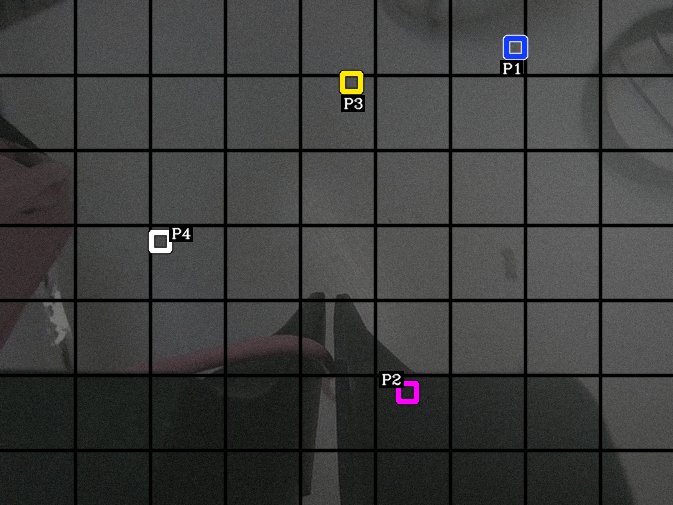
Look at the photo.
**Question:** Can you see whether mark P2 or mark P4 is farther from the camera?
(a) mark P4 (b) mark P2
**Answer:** (a)

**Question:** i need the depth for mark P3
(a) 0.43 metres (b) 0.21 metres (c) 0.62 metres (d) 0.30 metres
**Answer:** (a)

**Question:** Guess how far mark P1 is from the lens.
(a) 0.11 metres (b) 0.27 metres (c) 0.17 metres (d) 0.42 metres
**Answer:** (d)

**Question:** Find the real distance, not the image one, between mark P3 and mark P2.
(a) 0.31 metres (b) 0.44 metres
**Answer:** (b)

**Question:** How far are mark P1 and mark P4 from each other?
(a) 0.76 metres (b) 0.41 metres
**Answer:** (b)

